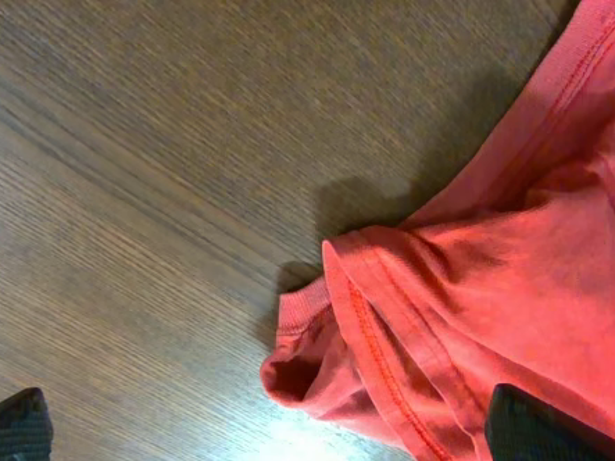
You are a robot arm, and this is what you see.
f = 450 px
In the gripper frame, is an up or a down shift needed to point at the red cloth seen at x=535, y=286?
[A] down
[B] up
A
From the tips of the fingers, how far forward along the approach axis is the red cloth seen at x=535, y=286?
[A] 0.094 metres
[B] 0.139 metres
A
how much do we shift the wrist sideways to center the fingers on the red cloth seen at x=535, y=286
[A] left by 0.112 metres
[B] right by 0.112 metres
B
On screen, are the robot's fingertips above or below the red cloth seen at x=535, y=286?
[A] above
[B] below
B
